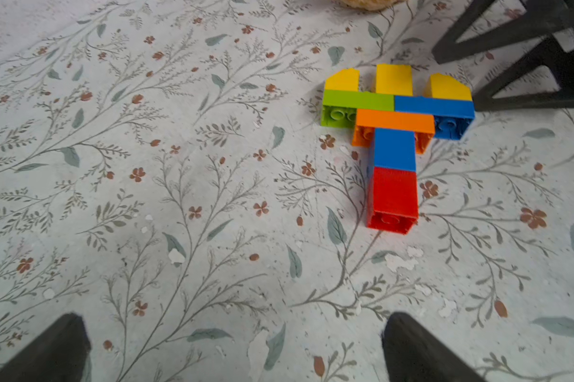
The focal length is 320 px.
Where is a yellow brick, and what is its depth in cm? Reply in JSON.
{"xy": [393, 75], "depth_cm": 30.7}
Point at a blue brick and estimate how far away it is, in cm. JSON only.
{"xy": [393, 143], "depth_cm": 26.7}
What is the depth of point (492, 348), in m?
0.209
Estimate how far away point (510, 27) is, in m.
0.222
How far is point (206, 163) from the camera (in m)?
0.324
